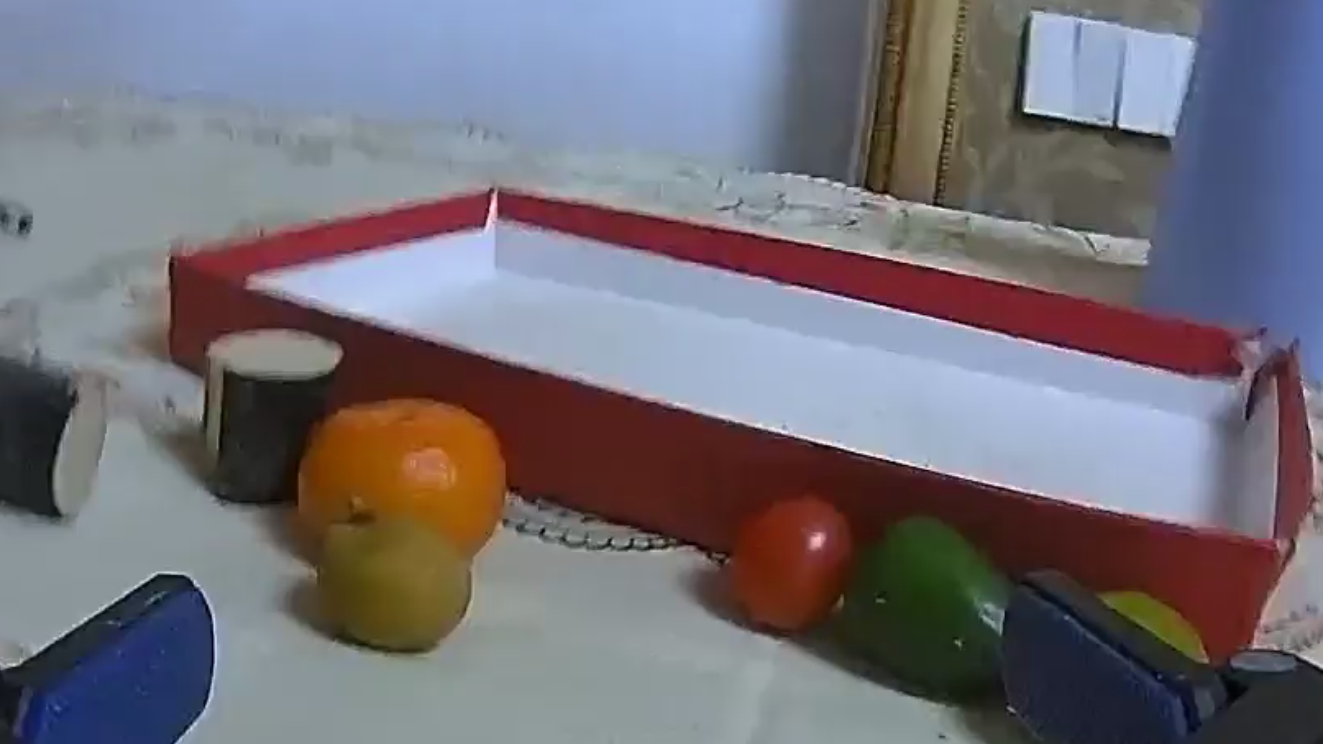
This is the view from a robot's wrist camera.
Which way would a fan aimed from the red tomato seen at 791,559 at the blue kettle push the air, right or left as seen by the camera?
right
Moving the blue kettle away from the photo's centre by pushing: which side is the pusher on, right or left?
left
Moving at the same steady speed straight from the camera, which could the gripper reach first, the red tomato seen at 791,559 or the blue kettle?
the red tomato
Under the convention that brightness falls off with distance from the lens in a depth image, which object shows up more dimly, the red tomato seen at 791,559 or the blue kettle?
the blue kettle
